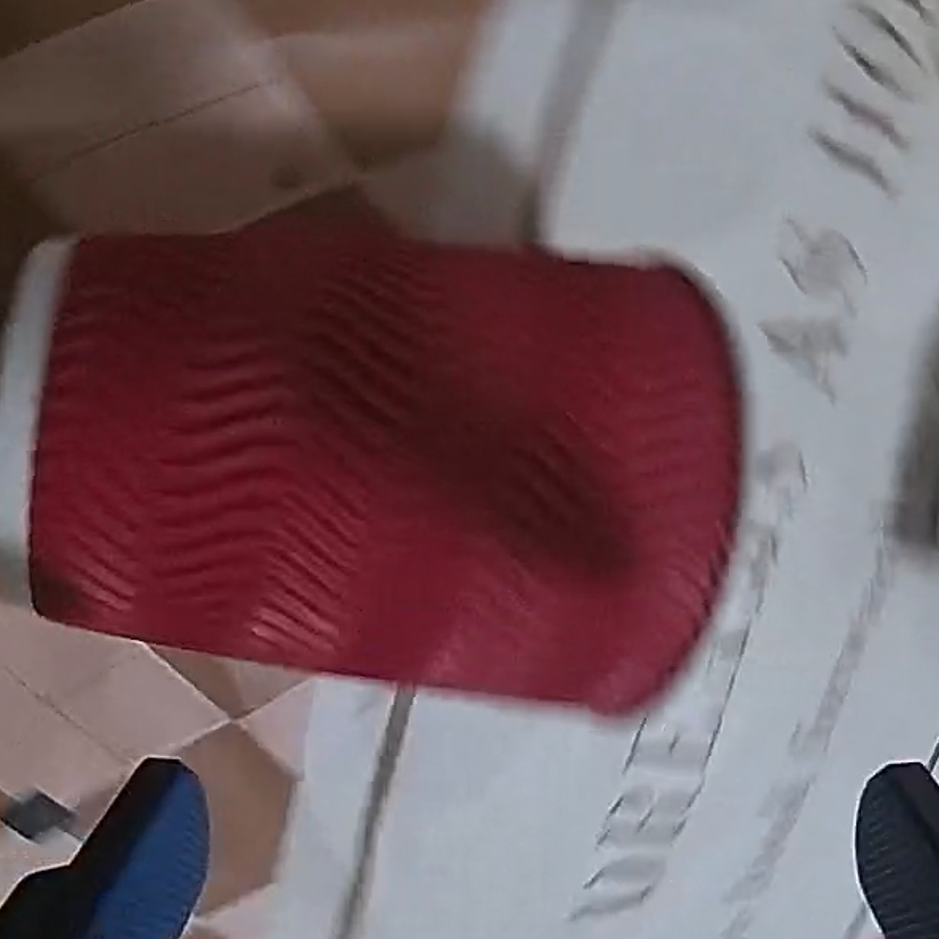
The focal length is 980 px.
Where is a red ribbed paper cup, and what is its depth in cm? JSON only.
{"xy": [365, 455], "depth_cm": 13.3}
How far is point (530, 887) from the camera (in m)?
0.270
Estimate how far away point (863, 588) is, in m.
0.295
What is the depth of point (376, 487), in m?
0.134
